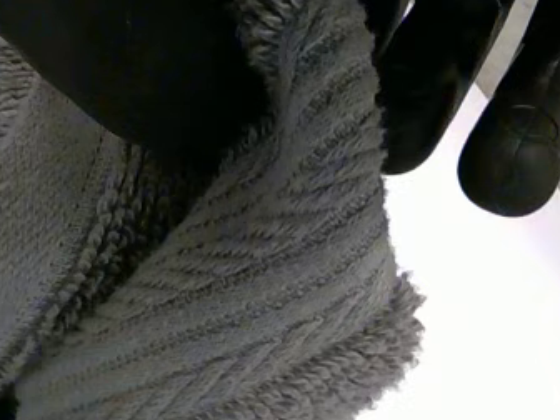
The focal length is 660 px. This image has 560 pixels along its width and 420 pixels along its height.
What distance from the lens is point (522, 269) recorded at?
0.463 meters

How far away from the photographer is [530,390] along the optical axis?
0.372 m

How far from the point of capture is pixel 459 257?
1.321ft

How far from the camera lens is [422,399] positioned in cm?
29.7

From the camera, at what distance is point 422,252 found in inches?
14.78

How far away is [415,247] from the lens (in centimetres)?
37.4
